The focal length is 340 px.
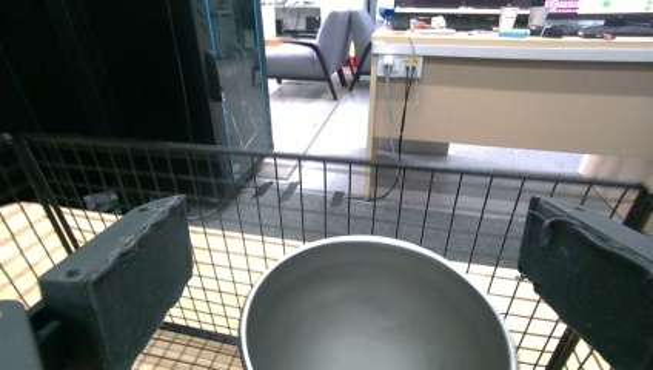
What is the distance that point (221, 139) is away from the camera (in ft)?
4.544

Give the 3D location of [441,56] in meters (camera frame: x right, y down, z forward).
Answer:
(0.438, -0.488, 1.267)

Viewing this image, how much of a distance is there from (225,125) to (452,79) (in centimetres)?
95.1

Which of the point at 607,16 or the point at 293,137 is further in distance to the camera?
the point at 293,137

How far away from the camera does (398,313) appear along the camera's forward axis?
0.483ft

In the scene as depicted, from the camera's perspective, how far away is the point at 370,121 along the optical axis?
1.444 meters

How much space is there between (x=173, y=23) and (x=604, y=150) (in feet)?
5.484

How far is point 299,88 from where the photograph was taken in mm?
3547

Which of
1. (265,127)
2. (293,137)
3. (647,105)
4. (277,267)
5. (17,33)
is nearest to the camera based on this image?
(277,267)

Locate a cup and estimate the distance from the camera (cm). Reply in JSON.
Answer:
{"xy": [376, 307], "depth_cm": 15.0}

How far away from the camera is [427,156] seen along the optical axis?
6.368 feet

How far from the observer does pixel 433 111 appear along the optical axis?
1374 mm

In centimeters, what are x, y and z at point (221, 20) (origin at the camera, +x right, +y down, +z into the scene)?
(-43.5, -68.1, 138.4)

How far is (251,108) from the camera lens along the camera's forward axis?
174.0 cm

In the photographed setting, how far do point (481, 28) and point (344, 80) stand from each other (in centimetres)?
218.1

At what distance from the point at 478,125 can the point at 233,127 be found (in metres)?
1.072

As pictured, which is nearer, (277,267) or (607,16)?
(277,267)

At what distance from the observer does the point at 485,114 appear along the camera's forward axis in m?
1.345
